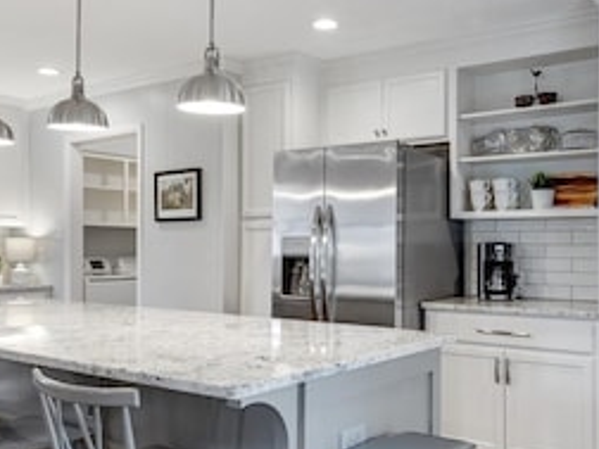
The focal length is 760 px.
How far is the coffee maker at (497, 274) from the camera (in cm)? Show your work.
Edge pixels: (498, 241), (498, 300)
Real size ≈ 34.1 cm
Size in the image = 300 - 241 = 59 px
Distance = focal length × real size / size in the image = 760 × 34.1 / 59 = 439.3 cm
